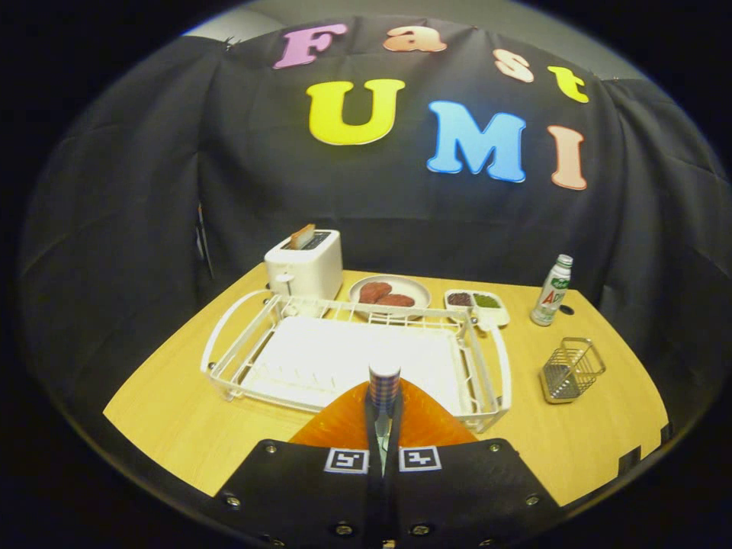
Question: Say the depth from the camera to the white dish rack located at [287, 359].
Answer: 15.8 inches.

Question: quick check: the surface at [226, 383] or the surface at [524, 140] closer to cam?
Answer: The surface at [226, 383].

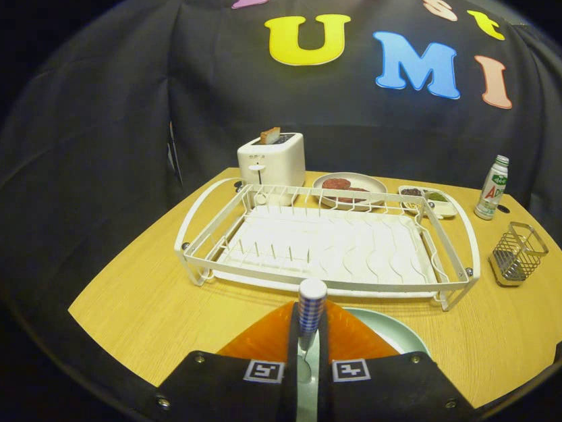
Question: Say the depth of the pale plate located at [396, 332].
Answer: 7.5 inches.

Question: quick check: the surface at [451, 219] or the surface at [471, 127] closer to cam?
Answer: The surface at [451, 219].

